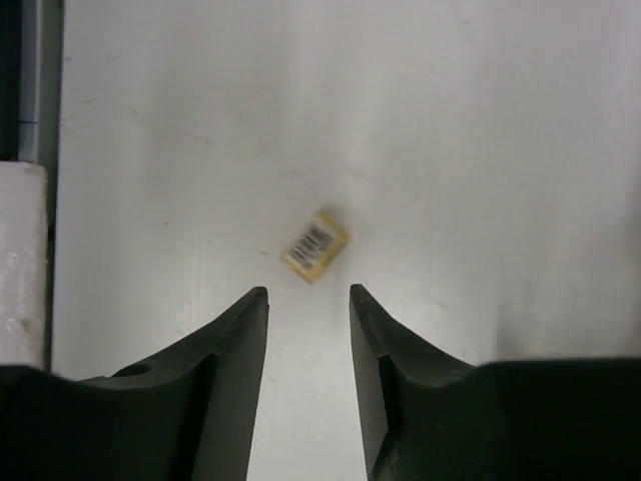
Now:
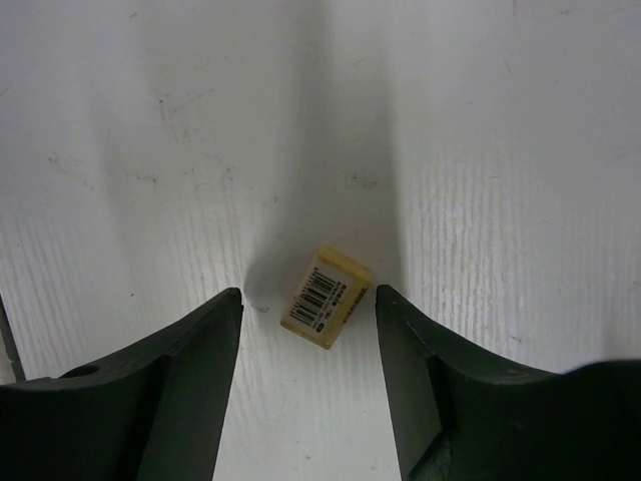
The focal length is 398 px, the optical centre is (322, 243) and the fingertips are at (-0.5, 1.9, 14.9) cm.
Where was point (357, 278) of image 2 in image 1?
[340, 236]
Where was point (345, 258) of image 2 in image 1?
[334, 224]
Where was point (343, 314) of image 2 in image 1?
[326, 259]
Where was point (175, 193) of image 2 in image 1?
[221, 154]
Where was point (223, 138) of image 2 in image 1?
[266, 123]
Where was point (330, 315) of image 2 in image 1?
[317, 258]
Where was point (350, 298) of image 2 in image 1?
[333, 247]
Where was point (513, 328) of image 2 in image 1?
[440, 296]
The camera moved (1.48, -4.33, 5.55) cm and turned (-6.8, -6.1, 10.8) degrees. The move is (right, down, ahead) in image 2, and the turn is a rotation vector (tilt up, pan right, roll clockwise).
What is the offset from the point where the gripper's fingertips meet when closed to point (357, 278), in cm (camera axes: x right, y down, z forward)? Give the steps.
Same point in image 1: (340, 236)
Lens distortion: small
Without the rotation = (340, 236) rotated by (6.8, 6.1, -10.8) degrees = (377, 181)
Disparity in y = 181 - 278 = -97 px
Pixels from centre = 181 - 243 = -62 px
Depth = (focal length * move down - pixels from centre * move ahead) / disparity = (398 * (-4.33) - (-62) * 5.55) / (-97) = (-1723.34 - (-344.1)) / (-97) = -1379.24 / (-97) = 14.2 cm
Right of the camera = (x - centre x) * depth / focal length = (357 - 322) * 14.2 / 398 = 1.2 cm
Down from the camera = (y - centre y) * depth / focal length = (278 - 243) * 14.2 / 398 = 1.2 cm
From the fingertips = (right, down, depth) - fingertips = (1.2, 1.2, 14.2) - (-0.5, 1.9, 14.9) = (1.7, -0.7, -0.7) cm
Between the fingers? yes
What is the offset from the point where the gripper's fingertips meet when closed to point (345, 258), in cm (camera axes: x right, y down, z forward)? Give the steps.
Same point in image 1: (334, 224)
Lens distortion: small
Without the rotation = (334, 224) rotated by (6.8, 6.1, -10.8) degrees = (369, 170)
Disparity in y = 170 - 258 = -88 px
Pixels from centre = 170 - 243 = -73 px
Depth = (focal length * move down - pixels from centre * move ahead) / disparity = (398 * (-4.33) - (-73) * 5.55) / (-88) = (-1723.34 - (-405.15)) / (-88) = -1318.19 / (-88) = 15.0 cm
Right of the camera = (x - centre x) * depth / focal length = (345 - 322) * 15.0 / 398 = 0.9 cm
Down from the camera = (y - centre y) * depth / focal length = (258 - 243) * 15.0 / 398 = 0.6 cm
From the fingertips = (right, down, depth) - fingertips = (0.9, 0.6, 15.0) - (-0.5, 1.9, 14.9) = (1.4, -1.3, 0.1) cm
Between the fingers? maybe
